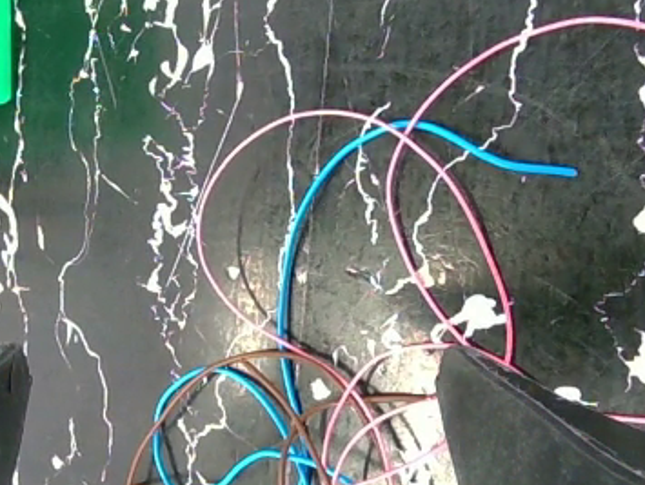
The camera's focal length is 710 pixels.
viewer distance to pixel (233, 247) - 23.6 cm.
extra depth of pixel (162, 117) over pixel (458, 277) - 5.4 cm.
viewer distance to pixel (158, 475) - 25.6 cm.
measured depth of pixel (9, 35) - 29.2 cm.
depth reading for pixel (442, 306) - 20.1 cm.
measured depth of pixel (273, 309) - 22.9 cm.
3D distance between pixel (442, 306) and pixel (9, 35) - 21.7 cm.
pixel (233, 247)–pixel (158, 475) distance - 9.2 cm.
